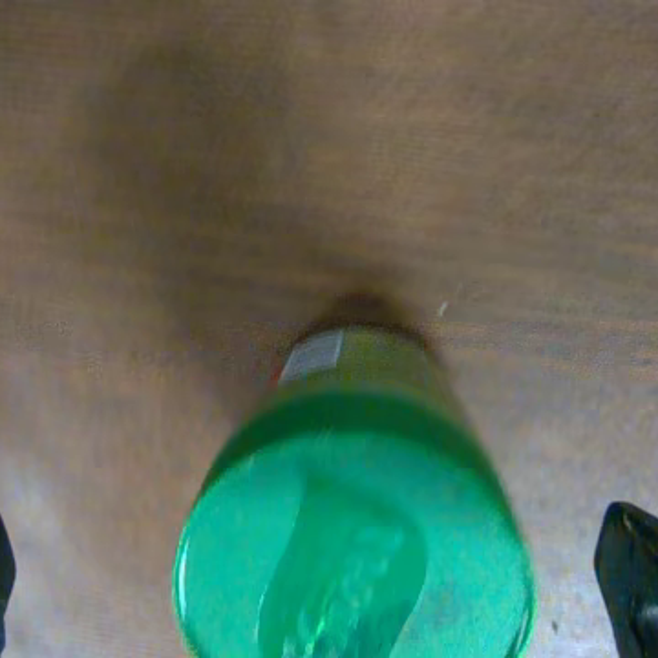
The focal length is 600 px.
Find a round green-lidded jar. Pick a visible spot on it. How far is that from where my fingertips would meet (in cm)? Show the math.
Where the fingertips would meet: pixel (302, 540), depth ≈ 9.5 cm
Round green-lidded jar: pixel (353, 558), depth ≈ 10.3 cm
Ahead = object depth − fingertip depth = 10.3 − 9.5 = 0.8 cm
Right of the fingertips ≈ 0.9 cm
Down from the fingertips ≈ 0.6 cm
Distance = √(ahead² + right² + down²) = √(0.8² + 0.9² + 0.6²) = 1.3 cm
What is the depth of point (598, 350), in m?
0.175
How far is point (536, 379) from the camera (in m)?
0.179
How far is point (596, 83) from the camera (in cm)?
16.1
